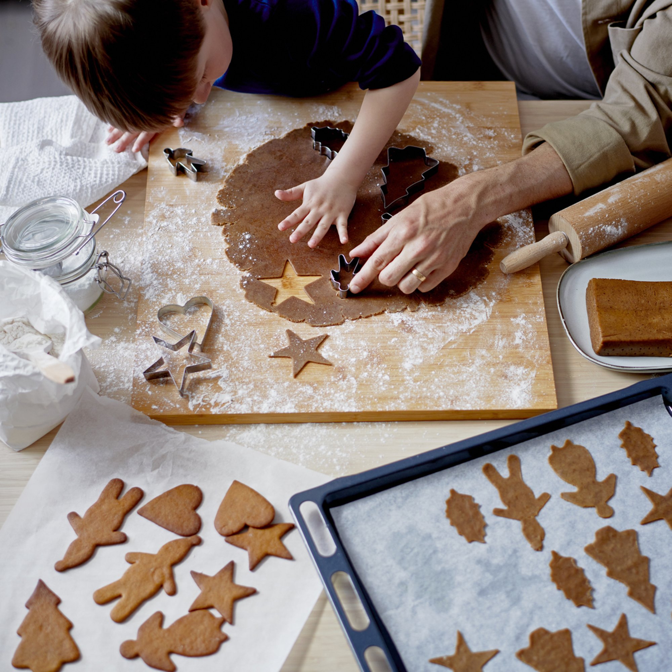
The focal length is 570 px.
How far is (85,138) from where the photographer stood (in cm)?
120

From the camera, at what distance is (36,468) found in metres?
0.84

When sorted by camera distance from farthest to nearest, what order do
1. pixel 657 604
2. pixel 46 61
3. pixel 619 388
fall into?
pixel 46 61 > pixel 619 388 > pixel 657 604

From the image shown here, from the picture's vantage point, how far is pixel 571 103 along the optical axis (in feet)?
4.08

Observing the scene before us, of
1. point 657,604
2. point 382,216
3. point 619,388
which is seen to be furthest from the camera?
point 382,216

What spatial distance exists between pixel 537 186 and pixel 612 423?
45 centimetres

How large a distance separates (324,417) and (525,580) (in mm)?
354

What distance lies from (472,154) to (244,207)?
47 centimetres

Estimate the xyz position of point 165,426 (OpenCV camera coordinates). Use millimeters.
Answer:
(-261, 138, 878)

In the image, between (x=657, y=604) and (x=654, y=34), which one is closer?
(x=657, y=604)

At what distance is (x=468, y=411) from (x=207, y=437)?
1.32 feet

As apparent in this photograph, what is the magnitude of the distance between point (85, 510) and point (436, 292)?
2.13 feet

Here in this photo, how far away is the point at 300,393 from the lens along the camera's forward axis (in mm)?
892

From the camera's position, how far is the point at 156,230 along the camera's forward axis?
3.52 ft

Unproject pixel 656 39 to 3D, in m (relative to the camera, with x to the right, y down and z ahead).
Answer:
(0.56, -0.52, 1.00)

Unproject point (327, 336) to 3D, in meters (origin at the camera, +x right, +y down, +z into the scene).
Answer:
(-0.01, 0.00, 0.95)

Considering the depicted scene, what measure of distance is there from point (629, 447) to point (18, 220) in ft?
3.24

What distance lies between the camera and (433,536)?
75 cm

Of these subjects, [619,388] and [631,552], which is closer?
[631,552]

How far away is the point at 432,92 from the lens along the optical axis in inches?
49.3

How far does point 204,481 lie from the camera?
83cm

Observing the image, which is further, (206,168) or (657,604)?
(206,168)

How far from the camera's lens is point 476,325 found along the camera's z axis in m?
0.96
